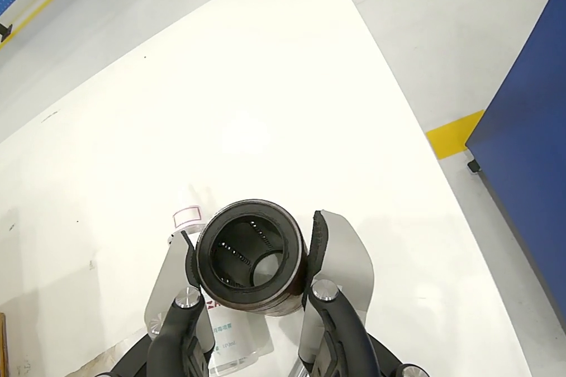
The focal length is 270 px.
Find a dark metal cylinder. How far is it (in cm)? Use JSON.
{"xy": [233, 241], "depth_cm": 12.5}
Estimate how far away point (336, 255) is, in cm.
10.1
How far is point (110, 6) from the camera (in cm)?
159.0
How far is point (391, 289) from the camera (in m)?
0.164
